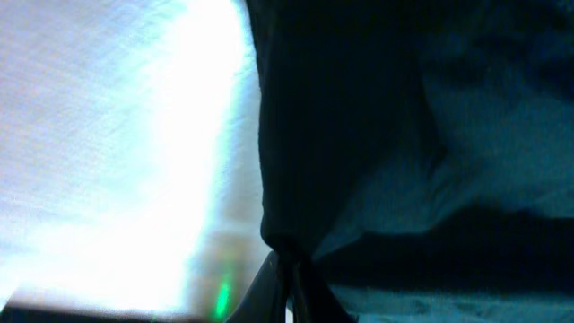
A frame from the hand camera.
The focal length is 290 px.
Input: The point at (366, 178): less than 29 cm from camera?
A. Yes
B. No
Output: A. Yes
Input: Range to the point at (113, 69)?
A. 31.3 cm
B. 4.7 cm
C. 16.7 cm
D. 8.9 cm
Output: D. 8.9 cm
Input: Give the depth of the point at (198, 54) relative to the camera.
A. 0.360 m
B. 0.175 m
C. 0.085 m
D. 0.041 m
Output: C. 0.085 m
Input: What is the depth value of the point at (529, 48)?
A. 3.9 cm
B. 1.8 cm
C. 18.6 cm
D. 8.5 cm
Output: D. 8.5 cm
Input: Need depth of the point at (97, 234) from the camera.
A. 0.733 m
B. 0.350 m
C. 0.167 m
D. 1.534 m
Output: C. 0.167 m
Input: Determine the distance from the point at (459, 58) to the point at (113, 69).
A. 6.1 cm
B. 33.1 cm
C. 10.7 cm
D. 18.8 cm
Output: C. 10.7 cm
